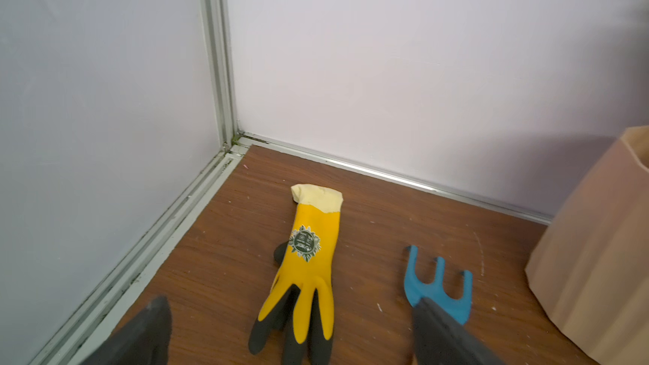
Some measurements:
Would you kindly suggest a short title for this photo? Gardening Items on a Wooden Surface
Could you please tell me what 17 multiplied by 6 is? 17 multiplied by 6 is 102.
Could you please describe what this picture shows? A yellow and black glove and a blue pronged tool lie on a brown wood-grain surface beside a beige container, with pale panels behind and dark gripper fingers at the bottom edge.
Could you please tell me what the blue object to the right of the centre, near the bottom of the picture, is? A small pronged hand fork
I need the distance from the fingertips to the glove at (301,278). approximately 20.1 centimeters
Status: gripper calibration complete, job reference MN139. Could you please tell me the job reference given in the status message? MN139
